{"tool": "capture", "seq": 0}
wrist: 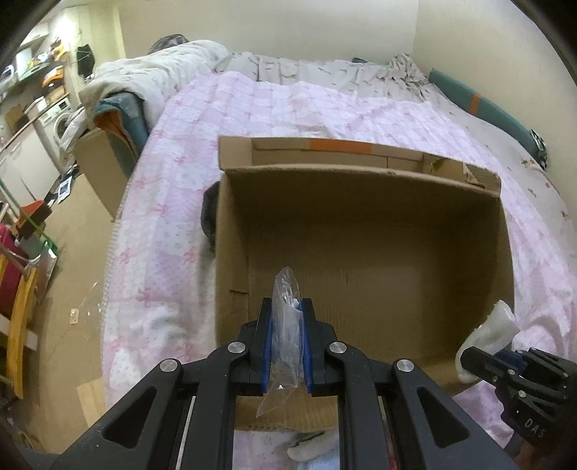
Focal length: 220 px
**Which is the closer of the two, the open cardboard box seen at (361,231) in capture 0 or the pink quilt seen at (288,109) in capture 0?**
The open cardboard box.

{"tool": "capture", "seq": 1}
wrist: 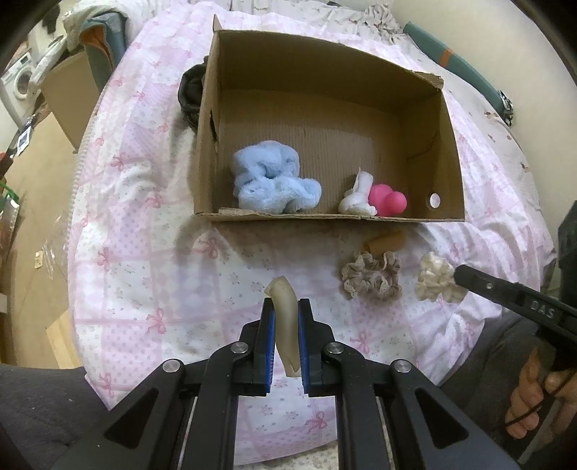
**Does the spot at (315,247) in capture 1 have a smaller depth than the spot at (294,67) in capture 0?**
Yes.

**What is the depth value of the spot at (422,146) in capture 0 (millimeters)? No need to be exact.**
Approx. 463 mm.

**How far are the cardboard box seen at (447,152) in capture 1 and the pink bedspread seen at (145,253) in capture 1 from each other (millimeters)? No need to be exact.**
Approx. 365 mm.

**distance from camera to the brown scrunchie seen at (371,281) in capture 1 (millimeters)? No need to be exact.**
Approx. 216 mm.

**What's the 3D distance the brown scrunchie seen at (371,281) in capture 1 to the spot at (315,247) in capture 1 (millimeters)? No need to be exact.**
Approx. 70 mm.

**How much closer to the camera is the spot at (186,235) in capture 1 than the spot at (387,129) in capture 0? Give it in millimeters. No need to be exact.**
297 mm.

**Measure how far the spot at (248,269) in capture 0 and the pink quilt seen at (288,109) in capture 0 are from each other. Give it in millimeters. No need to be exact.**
Approx. 533 mm.

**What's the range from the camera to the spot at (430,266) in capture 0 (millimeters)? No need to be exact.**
Approx. 237 mm.

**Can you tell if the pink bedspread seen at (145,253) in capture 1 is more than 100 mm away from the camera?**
Yes.

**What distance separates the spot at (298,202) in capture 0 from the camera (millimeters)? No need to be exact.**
Approx. 195 mm.

